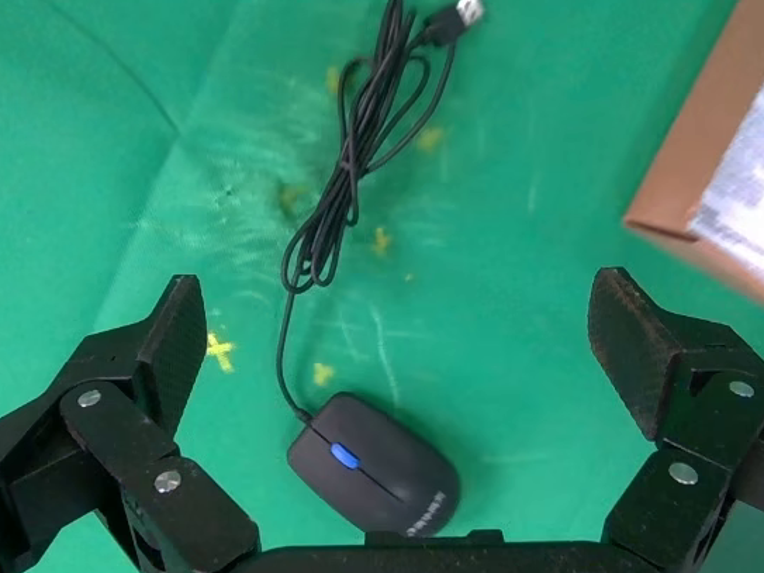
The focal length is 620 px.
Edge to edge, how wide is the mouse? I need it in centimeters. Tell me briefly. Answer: About 5.8 cm across.
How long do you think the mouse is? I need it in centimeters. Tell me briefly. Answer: Looks like 9.6 cm.
